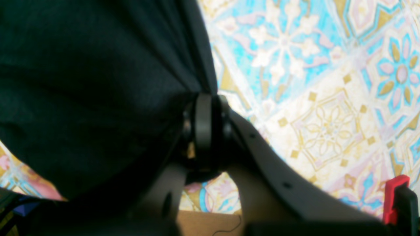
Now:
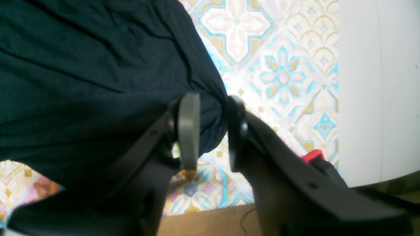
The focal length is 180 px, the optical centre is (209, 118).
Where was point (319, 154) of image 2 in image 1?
[406, 182]
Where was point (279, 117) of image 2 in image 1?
[381, 125]
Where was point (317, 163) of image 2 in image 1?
[402, 192]
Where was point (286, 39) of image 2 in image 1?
out of view
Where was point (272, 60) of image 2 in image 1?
[399, 46]
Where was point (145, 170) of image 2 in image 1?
on the gripper
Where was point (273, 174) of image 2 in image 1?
on the gripper
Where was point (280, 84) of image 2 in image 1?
[397, 81]
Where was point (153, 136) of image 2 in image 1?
on the gripper
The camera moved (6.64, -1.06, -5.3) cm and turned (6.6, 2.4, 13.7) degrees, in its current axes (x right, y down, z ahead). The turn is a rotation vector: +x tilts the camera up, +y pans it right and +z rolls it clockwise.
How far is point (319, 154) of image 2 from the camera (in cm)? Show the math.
Same point in image 1: (406, 182)
Lens distortion: too large to triangulate
Depth ≈ 24.5 cm
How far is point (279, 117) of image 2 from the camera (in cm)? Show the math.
Same point in image 1: (381, 125)
Lens distortion: small
Without the rotation = (381, 125) rotated by (-6.6, -2.4, -13.7) degrees = (366, 106)
Shift in x = 366 - 279 = 87 px
Pixels from centre = 366 - 209 = 157 px
Depth = (focal length * move right - pixels from centre * move ahead) / shift = (180 * 6.64 - 157 * (-5.3)) / 87 = (1195.2 - (-832.1)) / 87 = 2027.3 / 87 = 23.3 cm
